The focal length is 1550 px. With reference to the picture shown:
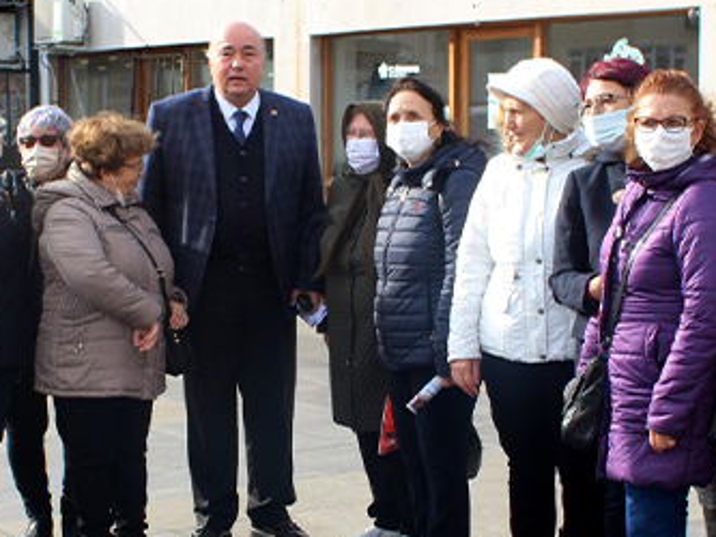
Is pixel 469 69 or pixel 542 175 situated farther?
pixel 469 69

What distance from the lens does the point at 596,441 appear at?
184 inches

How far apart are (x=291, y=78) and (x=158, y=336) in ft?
34.9

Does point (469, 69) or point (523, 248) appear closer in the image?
point (523, 248)

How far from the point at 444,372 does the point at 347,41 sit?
10819 millimetres

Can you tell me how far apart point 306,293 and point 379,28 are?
9.18 metres

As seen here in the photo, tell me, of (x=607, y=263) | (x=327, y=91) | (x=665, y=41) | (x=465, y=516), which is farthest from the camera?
(x=327, y=91)

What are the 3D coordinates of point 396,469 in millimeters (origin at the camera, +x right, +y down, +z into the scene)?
(154, 805, 6201)

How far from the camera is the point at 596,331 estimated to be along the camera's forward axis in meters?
4.72

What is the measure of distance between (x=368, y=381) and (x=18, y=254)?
56.3 inches

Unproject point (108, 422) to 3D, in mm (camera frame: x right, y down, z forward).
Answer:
(-952, 587, 5848)

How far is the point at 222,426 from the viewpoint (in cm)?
634

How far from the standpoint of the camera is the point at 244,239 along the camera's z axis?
247 inches

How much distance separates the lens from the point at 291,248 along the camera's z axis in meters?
6.40

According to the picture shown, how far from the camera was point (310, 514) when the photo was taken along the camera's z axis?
6.95m

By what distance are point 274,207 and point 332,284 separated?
1.55ft

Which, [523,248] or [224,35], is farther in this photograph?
[224,35]

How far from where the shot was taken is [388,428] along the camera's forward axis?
5988mm

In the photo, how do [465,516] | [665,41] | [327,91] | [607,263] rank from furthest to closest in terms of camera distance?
[327,91], [665,41], [465,516], [607,263]

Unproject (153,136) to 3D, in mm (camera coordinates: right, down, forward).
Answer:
(-812, -526, 6124)

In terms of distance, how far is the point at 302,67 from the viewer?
1608cm

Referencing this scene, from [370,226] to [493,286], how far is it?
0.88 metres

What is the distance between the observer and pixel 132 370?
5817 millimetres
